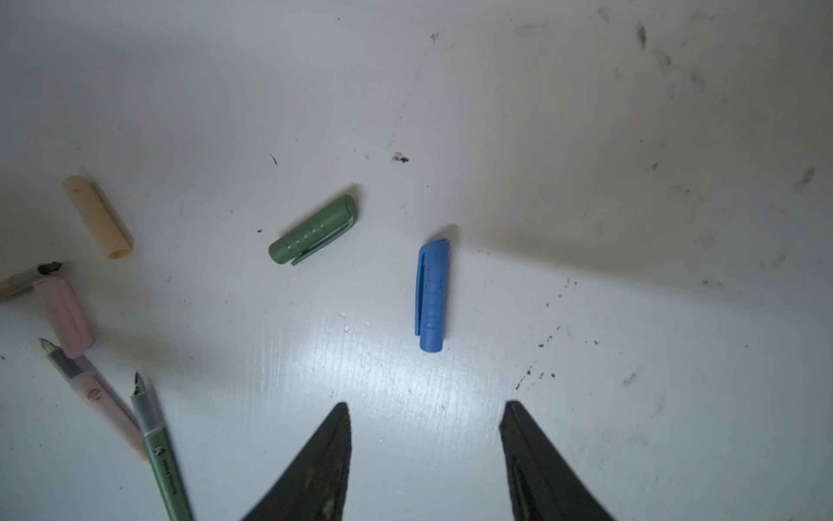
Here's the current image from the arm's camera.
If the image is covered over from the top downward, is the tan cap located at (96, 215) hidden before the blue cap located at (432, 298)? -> Yes.
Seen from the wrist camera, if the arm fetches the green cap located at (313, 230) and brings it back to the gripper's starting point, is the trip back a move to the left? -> No.
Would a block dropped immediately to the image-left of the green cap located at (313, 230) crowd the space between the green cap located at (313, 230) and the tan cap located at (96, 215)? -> Yes.
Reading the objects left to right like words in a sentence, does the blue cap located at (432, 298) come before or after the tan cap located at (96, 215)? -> After.
